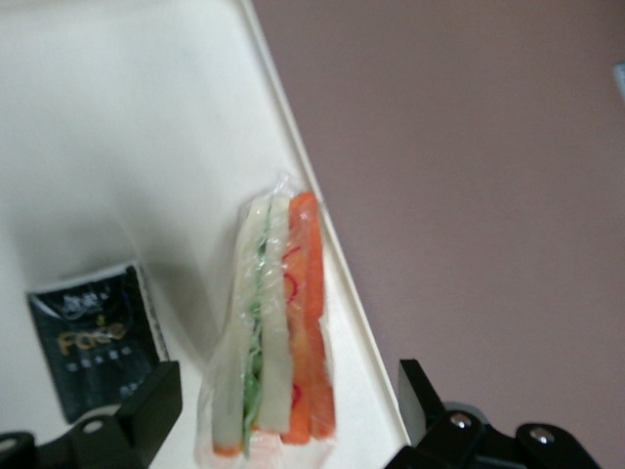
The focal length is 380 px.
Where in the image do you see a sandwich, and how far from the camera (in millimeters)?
[285,382], 180 millimeters

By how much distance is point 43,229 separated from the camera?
22.0cm

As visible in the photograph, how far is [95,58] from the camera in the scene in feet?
0.75

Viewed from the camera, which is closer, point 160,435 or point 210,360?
point 160,435

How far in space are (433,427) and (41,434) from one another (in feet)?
0.77

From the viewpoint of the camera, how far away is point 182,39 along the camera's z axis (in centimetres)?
24.2

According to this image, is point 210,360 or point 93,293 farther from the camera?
point 210,360

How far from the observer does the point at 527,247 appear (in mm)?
299

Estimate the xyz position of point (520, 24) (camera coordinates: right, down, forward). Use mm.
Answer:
(166, -172, 304)

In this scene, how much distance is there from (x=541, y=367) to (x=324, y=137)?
250 mm

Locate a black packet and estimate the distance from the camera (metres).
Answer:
(94, 338), 0.199 metres

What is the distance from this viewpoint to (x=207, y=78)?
0.804ft

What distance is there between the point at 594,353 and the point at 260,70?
0.35 m

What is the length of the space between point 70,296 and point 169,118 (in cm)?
12.0

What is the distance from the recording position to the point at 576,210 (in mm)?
311

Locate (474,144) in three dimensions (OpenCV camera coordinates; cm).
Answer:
(12.2, -7.1, 29.0)

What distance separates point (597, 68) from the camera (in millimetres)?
320

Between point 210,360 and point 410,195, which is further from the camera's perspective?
point 410,195

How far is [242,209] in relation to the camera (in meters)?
0.25
